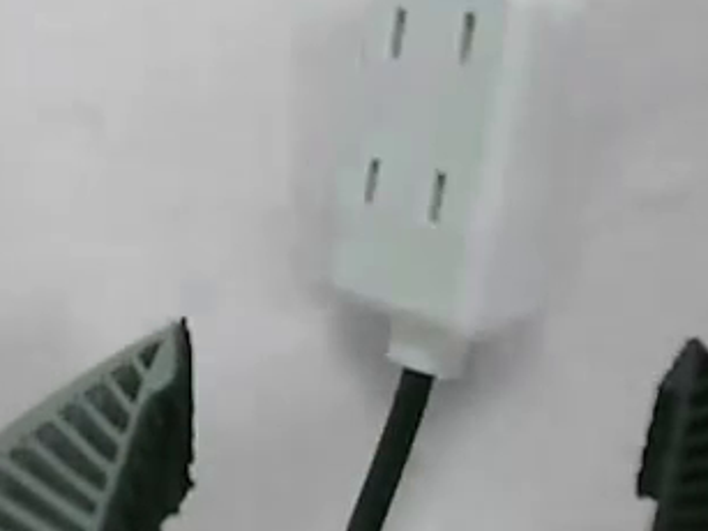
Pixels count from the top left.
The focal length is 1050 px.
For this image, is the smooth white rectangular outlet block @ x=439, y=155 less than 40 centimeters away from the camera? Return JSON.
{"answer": true}
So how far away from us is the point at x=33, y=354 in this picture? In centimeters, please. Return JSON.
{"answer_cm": 16.8}
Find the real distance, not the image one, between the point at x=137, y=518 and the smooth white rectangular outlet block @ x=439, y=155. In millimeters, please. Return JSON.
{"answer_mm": 71}
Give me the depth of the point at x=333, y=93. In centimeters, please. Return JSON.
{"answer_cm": 15.4}
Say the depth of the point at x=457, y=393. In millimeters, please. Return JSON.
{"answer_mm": 160}
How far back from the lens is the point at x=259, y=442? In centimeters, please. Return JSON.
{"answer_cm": 16.5}
